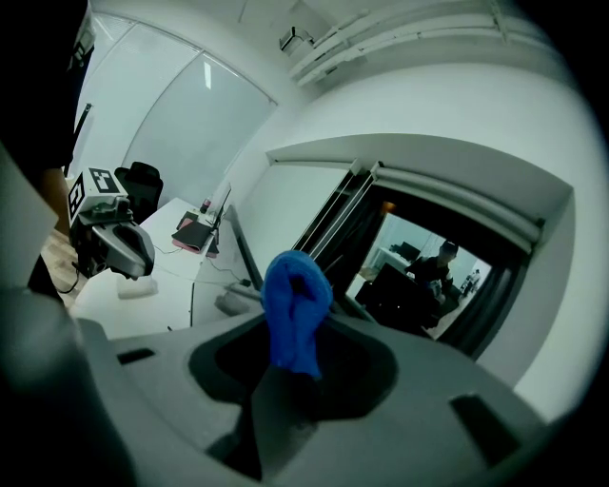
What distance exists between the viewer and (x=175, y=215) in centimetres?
101.0

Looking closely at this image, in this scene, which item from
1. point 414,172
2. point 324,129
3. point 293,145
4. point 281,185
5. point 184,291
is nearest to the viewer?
point 414,172

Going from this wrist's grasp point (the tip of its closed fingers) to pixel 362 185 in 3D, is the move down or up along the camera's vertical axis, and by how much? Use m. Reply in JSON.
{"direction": "up", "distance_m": 0.358}

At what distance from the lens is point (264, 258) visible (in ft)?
3.026

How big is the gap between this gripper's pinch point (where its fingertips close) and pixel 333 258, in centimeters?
69.9

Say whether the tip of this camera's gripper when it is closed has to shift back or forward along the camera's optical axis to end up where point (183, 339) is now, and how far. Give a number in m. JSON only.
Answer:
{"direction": "back", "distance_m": 0.059}

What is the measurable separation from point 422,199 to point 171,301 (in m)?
1.088

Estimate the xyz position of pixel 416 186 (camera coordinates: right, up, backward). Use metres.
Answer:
(0.474, 0.221, -0.456)

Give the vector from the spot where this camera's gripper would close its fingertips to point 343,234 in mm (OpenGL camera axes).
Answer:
(235, 92, -593)

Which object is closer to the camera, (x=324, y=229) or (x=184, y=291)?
(x=184, y=291)

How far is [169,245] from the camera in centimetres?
69.2

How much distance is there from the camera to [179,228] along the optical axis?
0.873 m

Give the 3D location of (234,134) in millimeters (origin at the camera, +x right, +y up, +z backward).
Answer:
(-711, 1222, -1329)

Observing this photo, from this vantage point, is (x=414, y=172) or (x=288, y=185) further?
(x=288, y=185)

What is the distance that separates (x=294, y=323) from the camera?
90 mm

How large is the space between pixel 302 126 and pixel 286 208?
0.874 metres

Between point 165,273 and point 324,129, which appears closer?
point 165,273

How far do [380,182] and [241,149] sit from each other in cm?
155.9

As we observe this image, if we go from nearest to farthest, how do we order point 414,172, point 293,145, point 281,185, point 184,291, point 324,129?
1. point 414,172
2. point 184,291
3. point 324,129
4. point 293,145
5. point 281,185

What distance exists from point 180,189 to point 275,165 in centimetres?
114.4

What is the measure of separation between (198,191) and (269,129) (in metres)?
1.126

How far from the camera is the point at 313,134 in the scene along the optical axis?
83.4 cm

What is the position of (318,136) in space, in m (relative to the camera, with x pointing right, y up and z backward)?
(0.129, 0.655, -0.768)

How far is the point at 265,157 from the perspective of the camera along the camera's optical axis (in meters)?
1.596

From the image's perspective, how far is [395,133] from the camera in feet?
1.246

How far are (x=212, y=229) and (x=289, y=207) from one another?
0.713 metres

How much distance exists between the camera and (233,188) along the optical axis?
1.608m
